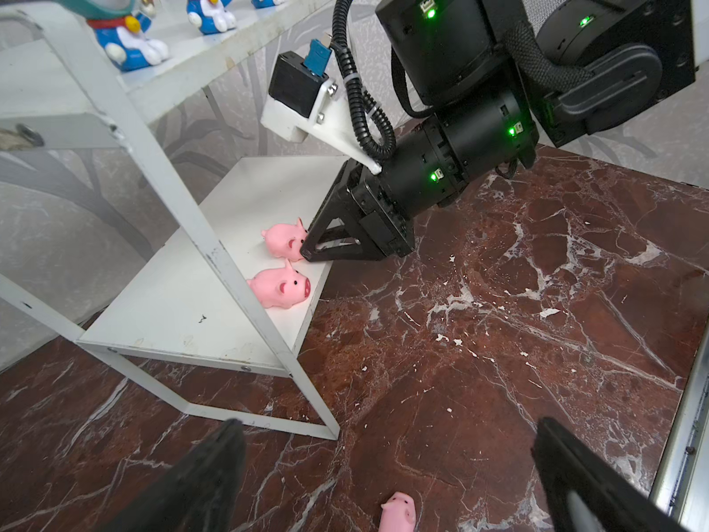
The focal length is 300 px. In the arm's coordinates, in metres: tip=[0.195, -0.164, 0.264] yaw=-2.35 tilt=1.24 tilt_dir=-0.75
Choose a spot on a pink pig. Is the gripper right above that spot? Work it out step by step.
Pink pig: pixel (280, 287)
Spot straight below the gripper: (417, 528)
Error right in the image ≈ -0.093 m
Error up in the image ≈ 0.129 m
Image right, in the arm's axes = (cos(yaw), sin(yaw)) = (cos(-2.35), sin(-2.35)) = (-0.703, -0.711)
Image up, in the arm's axes = (-sin(yaw), cos(yaw)) = (0.711, -0.703)
Move = error right × image right + error up × image up = -0.093 × (-0.703, -0.711) + 0.129 × (0.711, -0.703) = (0.157, -0.025) m
Target = tip + move = (0.195, -0.164) + (0.157, -0.025) = (0.352, -0.189) m
Distance to move = √(0.157² + (-0.025)²) = 0.159 m
Lined up (within 0.02 m)? 0.159 ≥ 0.02, so no
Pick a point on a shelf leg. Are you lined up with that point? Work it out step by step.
Shelf leg: pixel (91, 71)
Spot straight below the gripper: (417, 528)
Error right in the image ≈ -0.079 m
Error up in the image ≈ 0.075 m
Image right, in the arm's axes = (cos(yaw), sin(yaw)) = (cos(-2.35), sin(-2.35)) = (-0.703, -0.711)
Image up, in the arm's axes = (-sin(yaw), cos(yaw)) = (0.711, -0.703)
Move = error right × image right + error up × image up = -0.079 × (-0.703, -0.711) + 0.075 × (0.711, -0.703) = (0.109, 0.003) m
Target = tip + move = (0.195, -0.164) + (0.109, 0.003) = (0.304, -0.161) m
Distance to move = √(0.109² + 0.003²) = 0.109 m
Lined up (within 0.02 m)? 0.109 ≥ 0.02, so no
